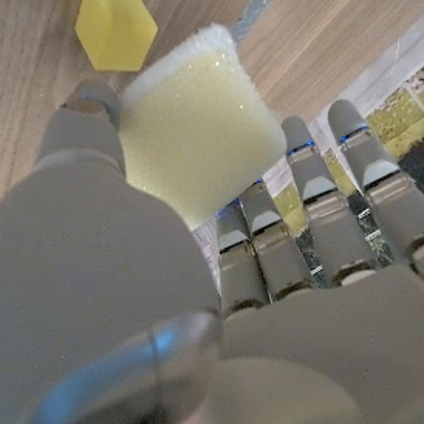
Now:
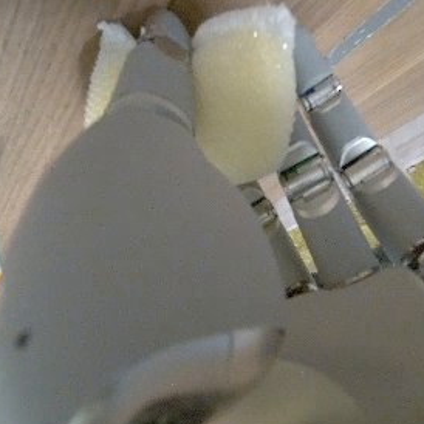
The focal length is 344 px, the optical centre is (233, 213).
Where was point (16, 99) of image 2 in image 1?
out of view
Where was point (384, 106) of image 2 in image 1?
[318, 65]
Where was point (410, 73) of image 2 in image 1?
[330, 29]
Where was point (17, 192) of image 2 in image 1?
out of view
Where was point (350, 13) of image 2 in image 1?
out of view
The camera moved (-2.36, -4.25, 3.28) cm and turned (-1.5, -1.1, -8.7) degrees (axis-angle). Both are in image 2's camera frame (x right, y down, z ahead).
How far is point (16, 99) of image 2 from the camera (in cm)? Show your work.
Match in image 1: out of view, so can't triangulate
Depth: about 13.0 cm
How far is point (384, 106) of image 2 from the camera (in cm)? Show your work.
Match in image 1: (318, 65)
Lens distortion: small, but non-square pixels can throw off triangulation
Depth: about 31.3 cm
